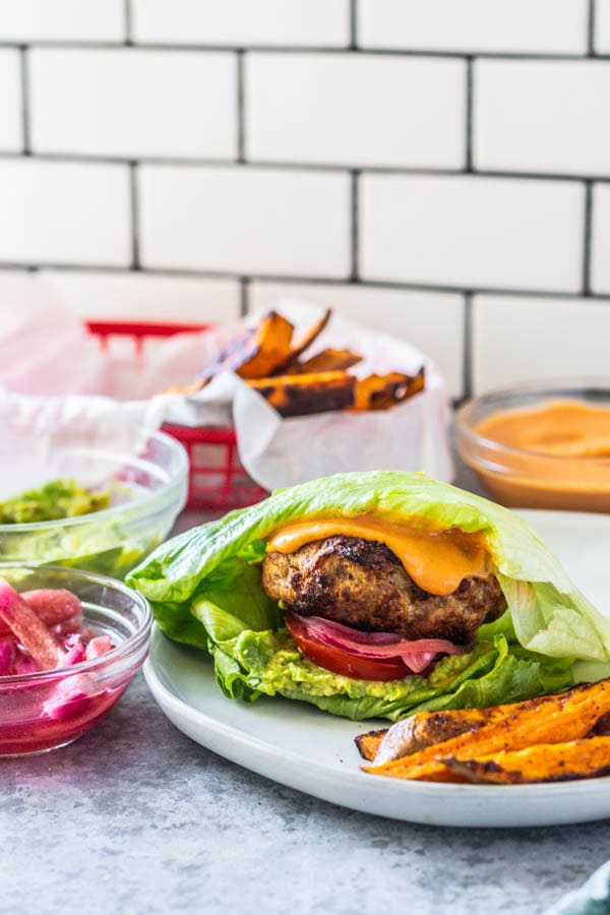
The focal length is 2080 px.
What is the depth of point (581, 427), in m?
1.111
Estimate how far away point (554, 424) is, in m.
1.118
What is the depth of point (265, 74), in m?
1.222
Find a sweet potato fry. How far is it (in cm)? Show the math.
Location: (433, 730)
Opposite edges: (358, 746), (608, 716)
Span in pixels = √((608 − 358)² + (746 − 716)²) = 252 px
Physical span ≈ 9.4 cm
Distance from the camera = focal length × physical span / span in pixels = 2080 × 9.4 / 252 = 77.6 cm
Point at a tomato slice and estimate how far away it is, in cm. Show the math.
Location: (344, 657)
Opposite edges: (288, 629), (403, 678)
Span in pixels = √((403 − 288)² + (678 − 629)²) = 125 px
Physical span ≈ 5.0 cm
Distance from the camera = focal length × physical span / span in pixels = 2080 × 5.0 / 125 = 83.2 cm
